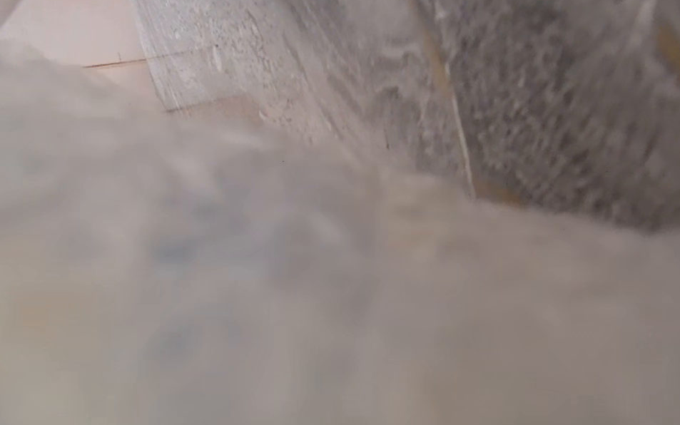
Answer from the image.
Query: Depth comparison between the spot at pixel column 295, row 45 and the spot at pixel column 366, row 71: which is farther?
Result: The spot at pixel column 295, row 45 is further.
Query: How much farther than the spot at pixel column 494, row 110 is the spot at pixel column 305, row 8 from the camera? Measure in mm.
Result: 56 mm farther.
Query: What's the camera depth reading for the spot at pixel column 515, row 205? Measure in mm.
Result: Depth: 78 mm.
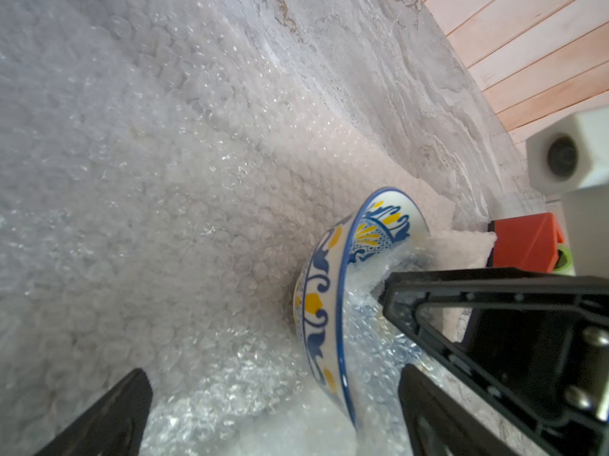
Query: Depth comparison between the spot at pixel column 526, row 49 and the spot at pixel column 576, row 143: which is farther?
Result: The spot at pixel column 526, row 49 is further.
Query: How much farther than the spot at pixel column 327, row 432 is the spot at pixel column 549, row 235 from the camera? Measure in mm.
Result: 193 mm farther.
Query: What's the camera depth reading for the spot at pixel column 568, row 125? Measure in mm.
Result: Depth: 123 mm.
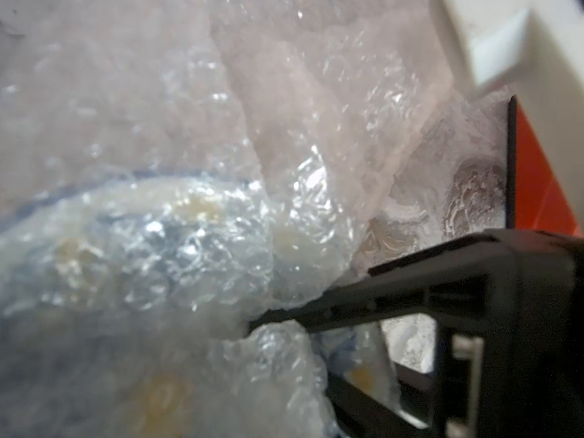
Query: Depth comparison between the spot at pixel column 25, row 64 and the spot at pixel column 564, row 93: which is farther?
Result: The spot at pixel column 25, row 64 is further.
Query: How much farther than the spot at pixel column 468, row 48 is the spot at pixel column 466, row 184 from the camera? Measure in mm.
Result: 177 mm farther.
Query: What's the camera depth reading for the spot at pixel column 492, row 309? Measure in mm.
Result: Depth: 67 mm.
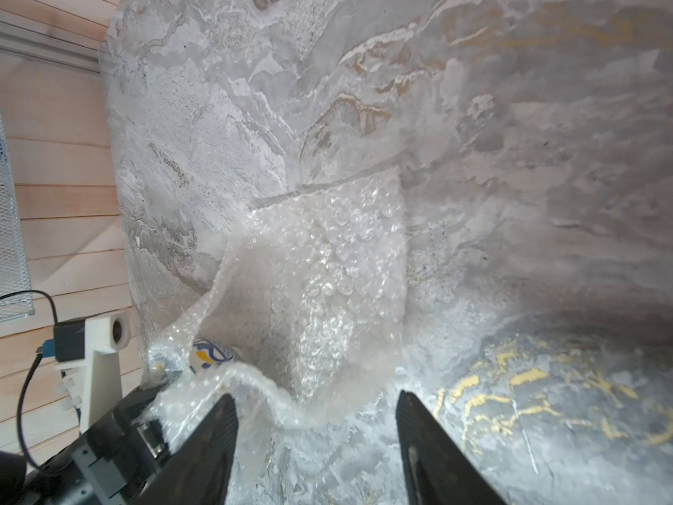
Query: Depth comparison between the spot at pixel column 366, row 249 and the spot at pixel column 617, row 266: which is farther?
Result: The spot at pixel column 366, row 249 is further.
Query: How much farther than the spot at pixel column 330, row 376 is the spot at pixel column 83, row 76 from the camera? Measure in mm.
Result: 294 mm farther.
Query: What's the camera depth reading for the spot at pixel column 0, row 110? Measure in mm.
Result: Depth: 415 mm.
